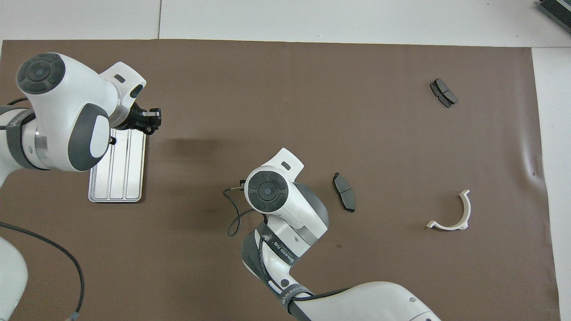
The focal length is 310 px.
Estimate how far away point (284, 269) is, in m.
0.549
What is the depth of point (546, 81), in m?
0.923
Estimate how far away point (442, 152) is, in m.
0.888
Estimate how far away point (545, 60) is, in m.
0.931
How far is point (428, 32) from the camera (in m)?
0.945
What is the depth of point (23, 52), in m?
0.928
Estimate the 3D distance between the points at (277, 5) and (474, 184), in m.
0.801
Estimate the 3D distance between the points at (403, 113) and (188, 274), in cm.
76.4
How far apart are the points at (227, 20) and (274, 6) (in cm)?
15.4
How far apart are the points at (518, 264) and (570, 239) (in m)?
0.163
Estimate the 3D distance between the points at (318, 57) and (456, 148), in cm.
48.5
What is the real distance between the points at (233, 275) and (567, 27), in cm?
124.4
